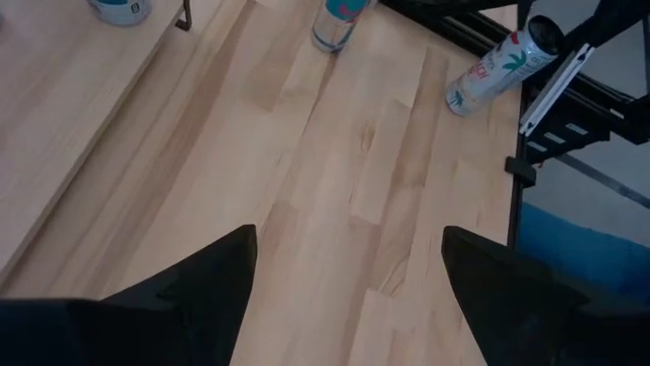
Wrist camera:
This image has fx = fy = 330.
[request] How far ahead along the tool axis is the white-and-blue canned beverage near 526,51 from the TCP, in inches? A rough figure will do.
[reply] ~13 in
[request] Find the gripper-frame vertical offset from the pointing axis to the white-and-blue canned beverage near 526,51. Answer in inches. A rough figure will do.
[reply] 3 in up
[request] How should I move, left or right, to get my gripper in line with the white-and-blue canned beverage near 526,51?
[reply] right
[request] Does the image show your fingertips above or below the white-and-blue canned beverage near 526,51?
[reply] below
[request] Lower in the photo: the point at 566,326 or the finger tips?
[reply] the point at 566,326
